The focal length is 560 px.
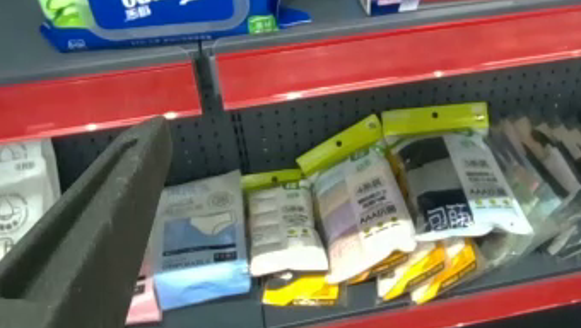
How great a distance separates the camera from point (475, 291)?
2.259ft

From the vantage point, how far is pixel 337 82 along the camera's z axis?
16.50 inches

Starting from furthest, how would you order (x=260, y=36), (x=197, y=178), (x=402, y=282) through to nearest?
(x=197, y=178) → (x=402, y=282) → (x=260, y=36)

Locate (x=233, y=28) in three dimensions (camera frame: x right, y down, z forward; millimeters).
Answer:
(-41, -98, 412)

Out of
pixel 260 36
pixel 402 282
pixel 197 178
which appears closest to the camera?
pixel 260 36

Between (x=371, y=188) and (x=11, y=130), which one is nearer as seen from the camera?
(x=11, y=130)

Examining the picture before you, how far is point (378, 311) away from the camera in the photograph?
69.7 centimetres

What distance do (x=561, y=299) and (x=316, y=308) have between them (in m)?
0.314

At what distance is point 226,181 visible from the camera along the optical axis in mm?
821

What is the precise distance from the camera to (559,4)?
0.425 meters

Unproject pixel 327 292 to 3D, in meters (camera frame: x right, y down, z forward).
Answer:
(0.046, 0.164, 0.722)

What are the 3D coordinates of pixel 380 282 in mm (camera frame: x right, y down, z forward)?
(114, 151, 716)

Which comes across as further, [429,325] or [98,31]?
[429,325]

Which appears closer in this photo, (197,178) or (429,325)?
(429,325)

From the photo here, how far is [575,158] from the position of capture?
2.579ft

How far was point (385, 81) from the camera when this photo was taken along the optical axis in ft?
1.380

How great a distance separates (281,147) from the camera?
33.64 inches

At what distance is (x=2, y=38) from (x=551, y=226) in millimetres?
640

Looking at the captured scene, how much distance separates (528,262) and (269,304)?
1.112ft

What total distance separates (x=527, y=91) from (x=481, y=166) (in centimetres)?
21.4

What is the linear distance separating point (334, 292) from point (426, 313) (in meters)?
0.118

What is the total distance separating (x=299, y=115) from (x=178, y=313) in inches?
12.41

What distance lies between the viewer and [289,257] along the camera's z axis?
729mm
